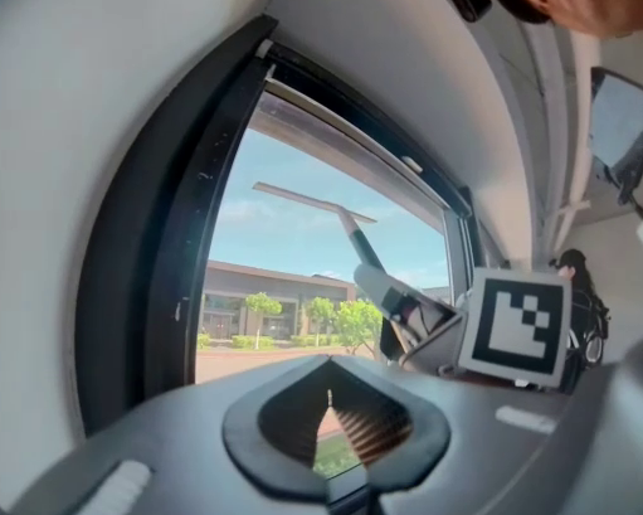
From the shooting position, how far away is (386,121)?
35.7 cm

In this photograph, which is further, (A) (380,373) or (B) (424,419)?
(A) (380,373)

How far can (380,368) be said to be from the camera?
0.083 m

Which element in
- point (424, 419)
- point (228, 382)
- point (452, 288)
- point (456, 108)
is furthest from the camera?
point (452, 288)

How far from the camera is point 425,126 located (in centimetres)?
45.5

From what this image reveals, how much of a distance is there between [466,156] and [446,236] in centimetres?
28.8

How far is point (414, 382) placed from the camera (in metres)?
0.068

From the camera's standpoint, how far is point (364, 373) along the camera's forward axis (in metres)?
0.079

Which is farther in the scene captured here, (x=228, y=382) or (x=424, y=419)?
(x=228, y=382)

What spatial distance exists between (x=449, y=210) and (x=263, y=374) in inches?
30.45

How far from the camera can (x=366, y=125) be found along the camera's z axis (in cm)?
36.0

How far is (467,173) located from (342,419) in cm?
84.2

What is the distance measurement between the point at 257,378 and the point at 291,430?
2.8 cm

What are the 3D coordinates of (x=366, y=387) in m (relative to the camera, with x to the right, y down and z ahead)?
(0.020, 0.056, 0.071)

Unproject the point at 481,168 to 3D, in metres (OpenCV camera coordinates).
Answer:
(0.580, -0.335, 0.548)

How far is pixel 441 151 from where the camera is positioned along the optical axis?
0.530 meters

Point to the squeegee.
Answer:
[320,205]

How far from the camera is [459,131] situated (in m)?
0.440
